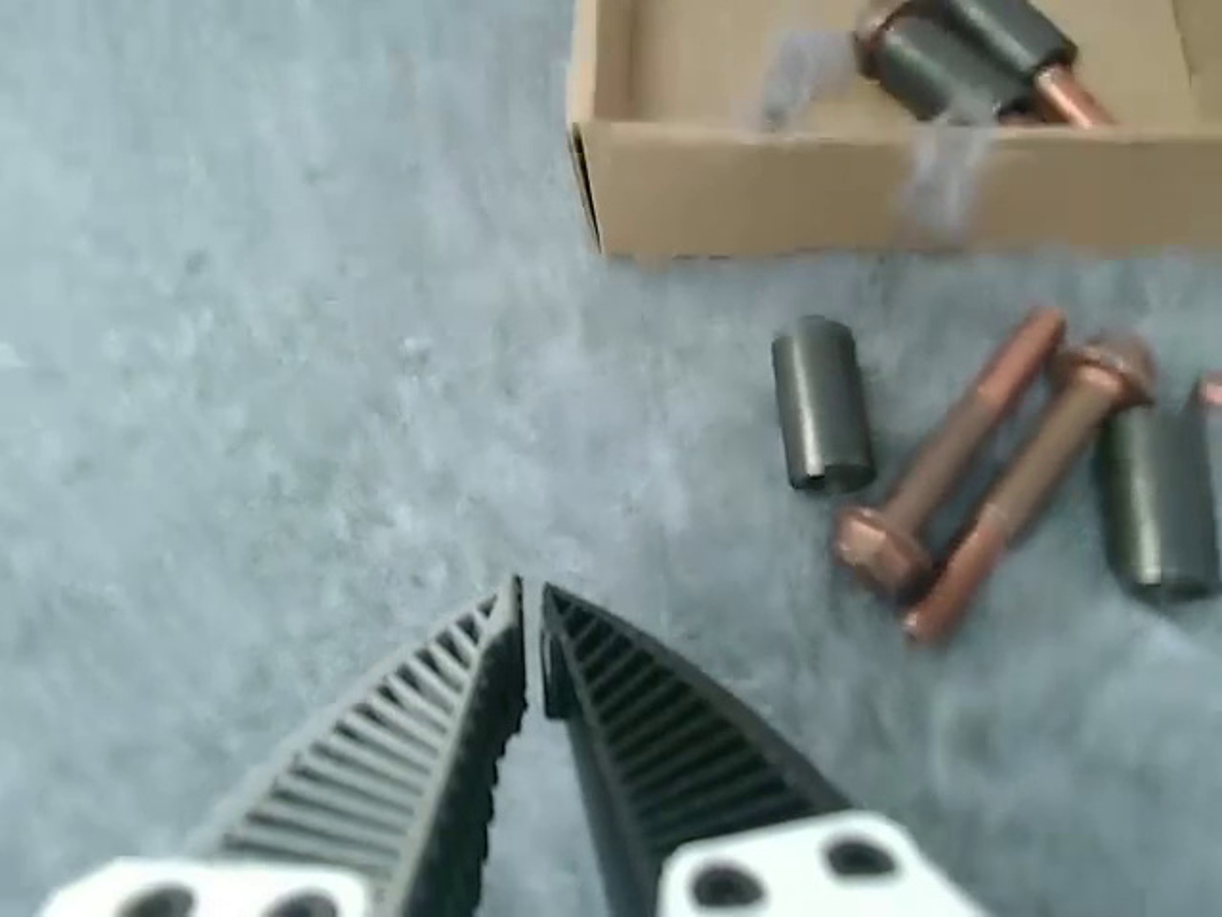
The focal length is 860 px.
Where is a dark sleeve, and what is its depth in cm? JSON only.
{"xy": [821, 404], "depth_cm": 17.4}
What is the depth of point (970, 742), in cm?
16.0
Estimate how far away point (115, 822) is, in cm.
18.0
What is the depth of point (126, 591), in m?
0.198
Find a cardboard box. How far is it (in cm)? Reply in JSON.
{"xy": [858, 188], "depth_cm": 18.8}
